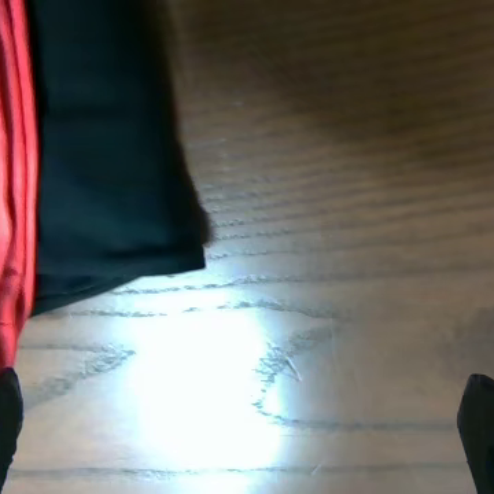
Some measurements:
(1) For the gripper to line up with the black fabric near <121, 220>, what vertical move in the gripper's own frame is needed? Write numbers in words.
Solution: Up: one centimetre
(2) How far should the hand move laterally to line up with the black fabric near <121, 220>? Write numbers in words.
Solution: Left: four centimetres
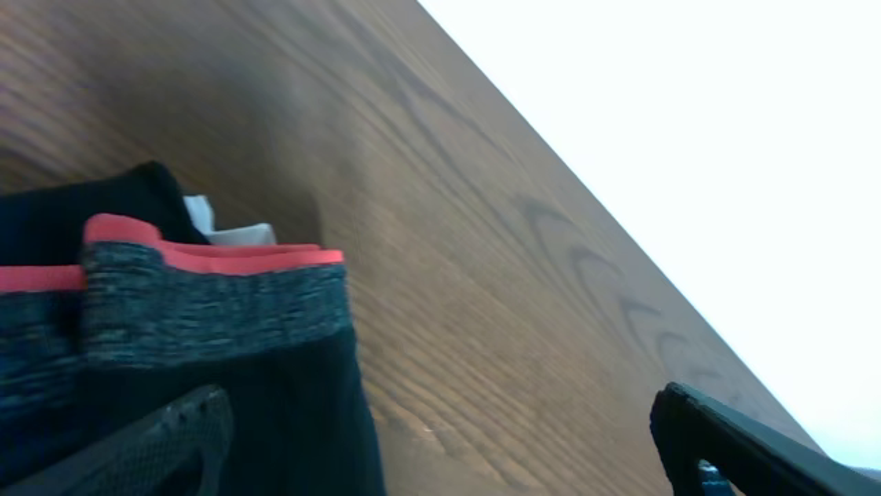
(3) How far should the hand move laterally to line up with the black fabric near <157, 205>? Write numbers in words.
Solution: Left: fifteen centimetres
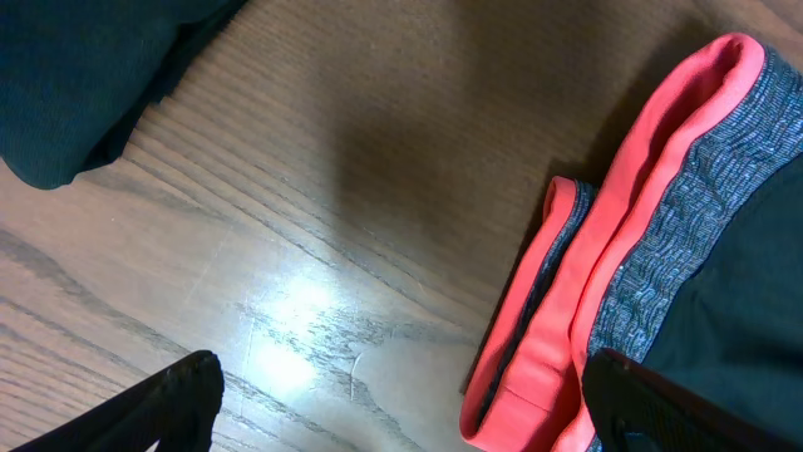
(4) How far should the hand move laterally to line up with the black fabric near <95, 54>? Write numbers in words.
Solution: Left: eleven centimetres
